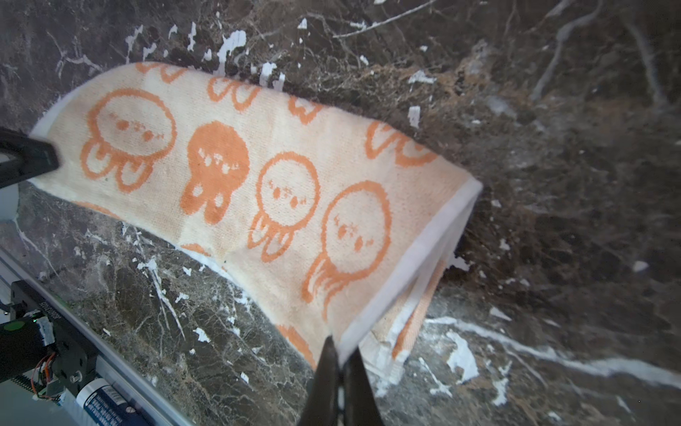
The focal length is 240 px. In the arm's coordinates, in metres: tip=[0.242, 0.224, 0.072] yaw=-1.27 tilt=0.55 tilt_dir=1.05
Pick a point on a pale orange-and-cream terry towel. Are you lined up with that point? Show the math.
Pale orange-and-cream terry towel: pixel (282, 187)
Where the gripper would land: (374, 290)
Gap right in the picture ≈ -0.053 m
Gap up in the picture ≈ 0.062 m
Picture right, in the arm's axes = (cos(yaw), sin(yaw)) = (cos(-1.27), sin(-1.27)) = (0.296, -0.955)
Picture up, in the arm's axes = (-sin(yaw), cos(yaw)) = (0.955, 0.296)
Move = gap right · picture right + gap up · picture up = -0.053 · (0.296, -0.955) + 0.062 · (0.955, 0.296) = (0.044, 0.069) m
New position = tip + move = (0.242, 0.224) + (0.044, 0.069) = (0.286, 0.293) m
Distance to move = √(0.044² + 0.069²) = 0.082 m
Lined up (within 0.02 m)? 0.082 ≥ 0.02, so no
